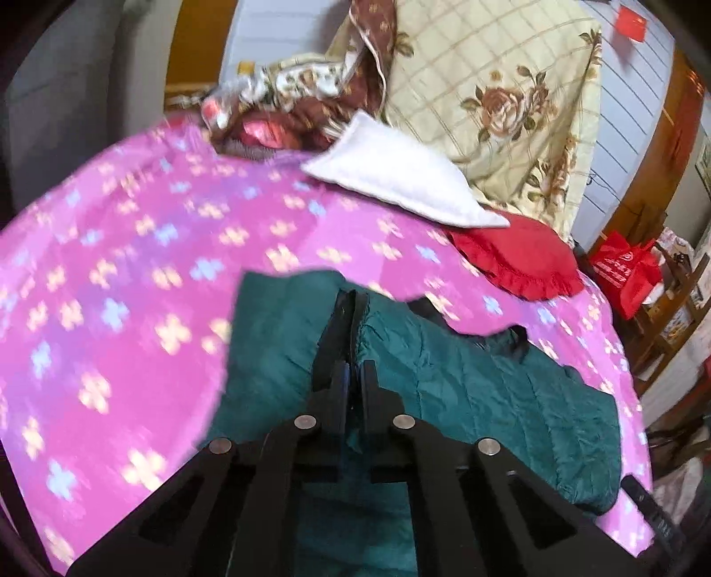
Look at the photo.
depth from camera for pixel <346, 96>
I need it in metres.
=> 0.631
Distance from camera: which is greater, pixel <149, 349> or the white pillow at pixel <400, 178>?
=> white pillow at pixel <400, 178>
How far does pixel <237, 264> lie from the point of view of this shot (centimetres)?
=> 31.1
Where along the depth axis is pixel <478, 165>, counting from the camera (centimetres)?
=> 71.6
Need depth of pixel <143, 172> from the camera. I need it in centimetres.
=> 38.4
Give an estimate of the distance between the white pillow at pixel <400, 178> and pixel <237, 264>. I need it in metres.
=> 0.364
